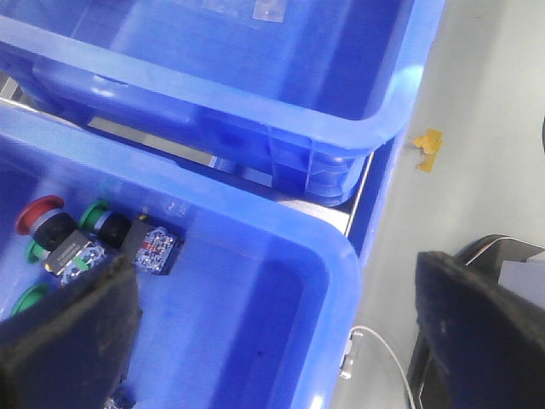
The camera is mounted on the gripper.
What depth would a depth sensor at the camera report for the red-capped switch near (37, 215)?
12.1 inches.
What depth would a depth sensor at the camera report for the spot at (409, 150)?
47.6 inches.
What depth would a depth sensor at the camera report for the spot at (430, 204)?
45.4 inches.
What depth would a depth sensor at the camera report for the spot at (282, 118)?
8.5 inches.
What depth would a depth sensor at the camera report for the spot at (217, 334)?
13.4 inches.
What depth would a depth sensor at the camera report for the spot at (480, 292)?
3.1 inches.
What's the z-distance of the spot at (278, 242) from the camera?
8.5 inches.
